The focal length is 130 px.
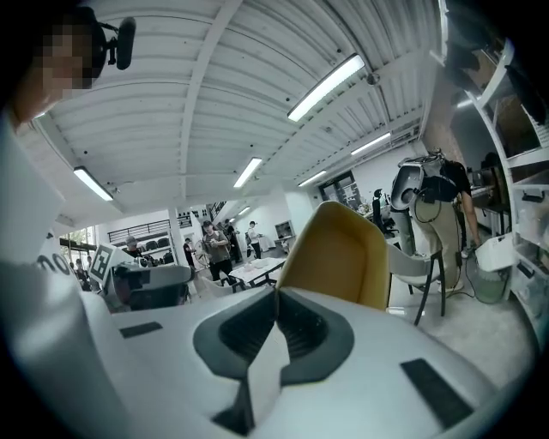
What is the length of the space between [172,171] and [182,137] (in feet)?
3.695

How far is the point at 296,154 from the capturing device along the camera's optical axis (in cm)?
340.2

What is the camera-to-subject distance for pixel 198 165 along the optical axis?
2533mm

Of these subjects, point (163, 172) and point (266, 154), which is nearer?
point (163, 172)

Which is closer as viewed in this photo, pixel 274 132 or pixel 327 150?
pixel 274 132

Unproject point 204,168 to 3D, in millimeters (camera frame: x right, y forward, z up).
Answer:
(-1733, 2722, 1297)

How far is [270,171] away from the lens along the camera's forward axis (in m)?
3.574

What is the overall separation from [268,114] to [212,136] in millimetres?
1055

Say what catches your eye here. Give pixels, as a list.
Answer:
- tan lid [339,253]

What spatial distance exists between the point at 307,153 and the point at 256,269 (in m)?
3.408

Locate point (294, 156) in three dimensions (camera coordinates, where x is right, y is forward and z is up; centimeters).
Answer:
(50.2, 347.1, 191.2)

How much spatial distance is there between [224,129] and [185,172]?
4.163 ft

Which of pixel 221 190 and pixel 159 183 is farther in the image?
pixel 221 190

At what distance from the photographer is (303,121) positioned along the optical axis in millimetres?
2152

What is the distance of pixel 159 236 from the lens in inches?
109.61

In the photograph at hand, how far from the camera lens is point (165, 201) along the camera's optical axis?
3151 mm

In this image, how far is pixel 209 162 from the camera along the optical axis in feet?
8.446

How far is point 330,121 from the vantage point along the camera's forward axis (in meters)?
2.260
